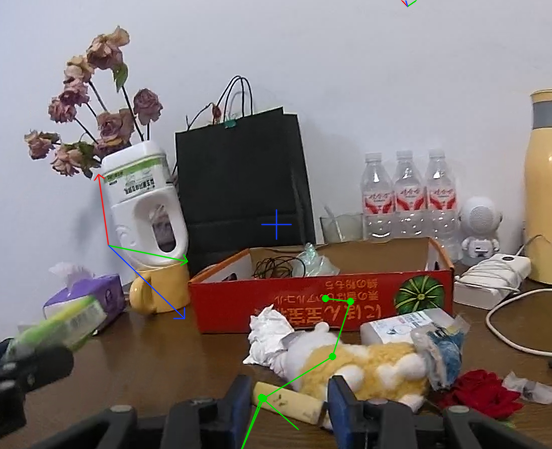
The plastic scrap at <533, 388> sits 22.4 centimetres from the camera.
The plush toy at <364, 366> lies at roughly 23.8 centimetres from the camera.
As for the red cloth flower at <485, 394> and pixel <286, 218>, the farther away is pixel <286, 218>.
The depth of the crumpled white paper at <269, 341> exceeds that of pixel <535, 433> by 18.3 centimetres.
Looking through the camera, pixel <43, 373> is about 14.8 centimetres away.
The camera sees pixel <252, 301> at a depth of 44.7 centimetres.
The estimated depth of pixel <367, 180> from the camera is 72.1 centimetres.
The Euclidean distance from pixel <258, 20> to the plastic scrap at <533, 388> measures 83.6 centimetres.
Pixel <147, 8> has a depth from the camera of 84.4 centimetres.
